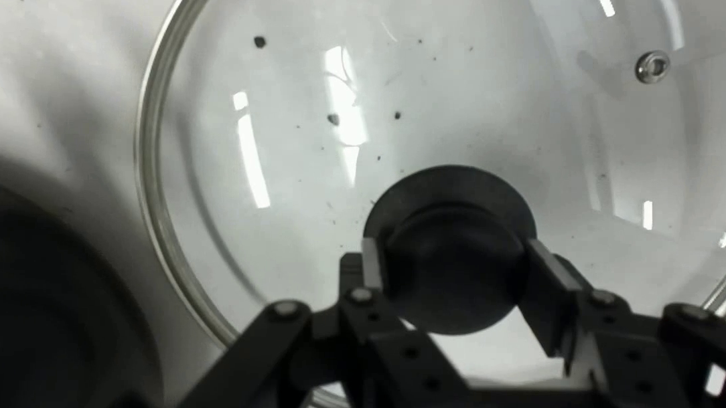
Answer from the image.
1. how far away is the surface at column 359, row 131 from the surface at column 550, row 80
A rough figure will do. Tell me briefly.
Around 9 centimeters, point to point.
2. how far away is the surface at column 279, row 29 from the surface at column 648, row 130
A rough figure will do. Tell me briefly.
Around 16 centimeters, point to point.
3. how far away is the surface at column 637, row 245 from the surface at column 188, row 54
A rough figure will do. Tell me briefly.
Around 23 centimeters, point to point.
